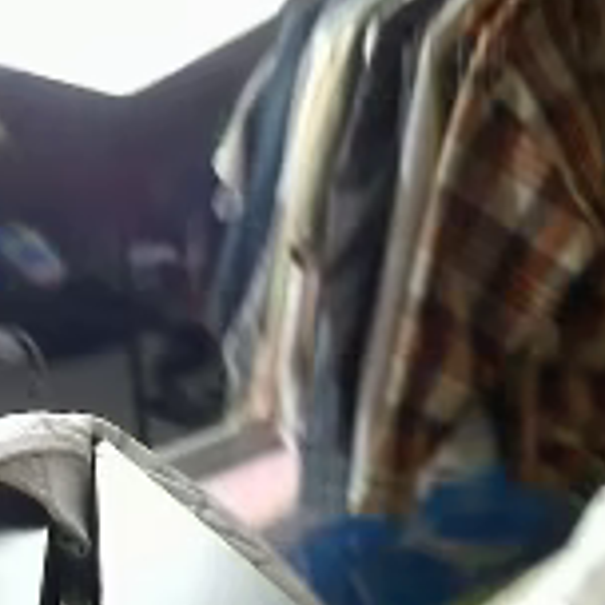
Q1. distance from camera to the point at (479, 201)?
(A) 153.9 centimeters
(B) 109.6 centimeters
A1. B

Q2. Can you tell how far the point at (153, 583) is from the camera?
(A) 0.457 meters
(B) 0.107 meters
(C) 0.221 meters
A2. B

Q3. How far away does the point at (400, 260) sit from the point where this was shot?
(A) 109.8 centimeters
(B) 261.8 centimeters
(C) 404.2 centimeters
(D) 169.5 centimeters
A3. A

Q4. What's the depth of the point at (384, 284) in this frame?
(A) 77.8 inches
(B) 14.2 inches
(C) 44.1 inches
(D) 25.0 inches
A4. C

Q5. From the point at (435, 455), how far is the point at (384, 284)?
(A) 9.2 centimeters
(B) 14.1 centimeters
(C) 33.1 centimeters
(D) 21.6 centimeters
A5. D

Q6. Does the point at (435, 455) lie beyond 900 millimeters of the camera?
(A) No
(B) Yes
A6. B

